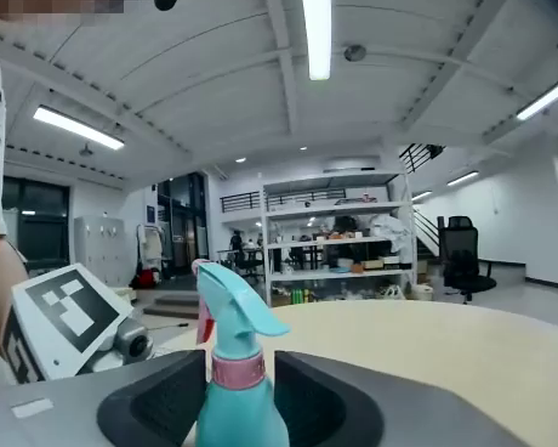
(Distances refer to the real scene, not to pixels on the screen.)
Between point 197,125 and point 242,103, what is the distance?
75.3 cm

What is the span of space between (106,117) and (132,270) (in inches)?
125.47

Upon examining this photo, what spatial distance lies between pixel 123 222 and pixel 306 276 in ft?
11.560

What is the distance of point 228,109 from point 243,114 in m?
0.237

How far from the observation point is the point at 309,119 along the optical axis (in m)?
2.817

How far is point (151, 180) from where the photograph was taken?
3253mm

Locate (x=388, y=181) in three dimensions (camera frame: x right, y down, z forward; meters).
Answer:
(1.685, -0.675, 2.743)

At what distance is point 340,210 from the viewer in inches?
96.68

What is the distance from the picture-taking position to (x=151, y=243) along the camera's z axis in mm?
3678

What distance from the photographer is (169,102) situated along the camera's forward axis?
6.147 feet

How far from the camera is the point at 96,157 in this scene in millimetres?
2237

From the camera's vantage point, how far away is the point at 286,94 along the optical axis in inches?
81.02

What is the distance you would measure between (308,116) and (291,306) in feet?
9.485

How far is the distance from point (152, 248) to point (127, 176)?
1781 millimetres

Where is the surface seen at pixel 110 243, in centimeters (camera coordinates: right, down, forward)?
(-303.5, 24.0, 246.6)

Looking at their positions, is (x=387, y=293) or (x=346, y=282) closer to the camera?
(x=387, y=293)

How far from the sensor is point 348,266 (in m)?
2.521

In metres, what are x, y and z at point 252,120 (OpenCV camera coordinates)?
(-0.341, -1.566, 2.669)

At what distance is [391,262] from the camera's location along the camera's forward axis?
7.295 feet

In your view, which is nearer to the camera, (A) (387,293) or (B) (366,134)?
(A) (387,293)
